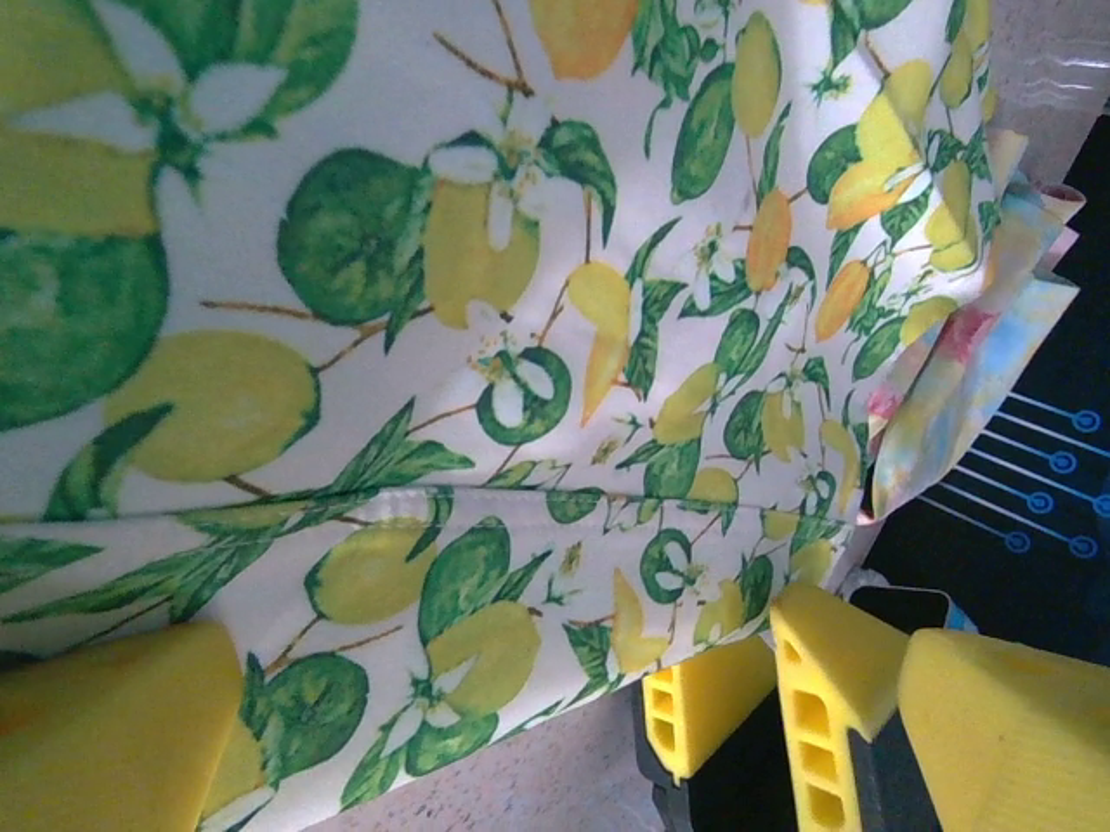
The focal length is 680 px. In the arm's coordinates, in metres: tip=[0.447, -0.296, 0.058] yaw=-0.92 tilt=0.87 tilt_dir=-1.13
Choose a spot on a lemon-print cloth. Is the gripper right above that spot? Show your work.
Lemon-print cloth: at (448, 338)
Spot straight below the gripper: (438, 565)
Error right in the image ≈ 0.009 m
Error up in the image ≈ 0.036 m
Image right, in the arm's axes = (cos(yaw), sin(yaw)) = (cos(-0.92), sin(-0.92)) = (0.606, -0.796)
Image up, in the arm's axes = (-sin(yaw), cos(yaw)) = (0.796, 0.606)
Move = error right × image right + error up × image up = 0.009 × (0.606, -0.796) + 0.036 × (0.796, 0.606) = (0.034, 0.015) m
Goal = tip + move = (0.447, -0.296) + (0.034, 0.015) = (0.481, -0.281) m
Distance to move = √(0.034² + 0.015²) = 0.037 m
Lined up (within 0.02 m)? 0.037 ≥ 0.02, so no
